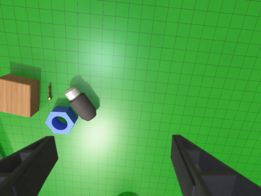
How far does the point at x=77, y=1 sit from the plug at pixel x=80, y=103?
[A] 11.0 cm
[B] 17.7 cm
[A]

Estimate, in the real 3D scene, the distance from the bolt at pixel x=49, y=92 to the nut at pixel x=57, y=124.
[A] 4.4 cm
[B] 14.1 cm
[C] 7.8 cm
[A]

Estimate how far from the lens the point at x=36, y=124 is.
[A] 51.0 cm
[B] 23.8 cm
[B]

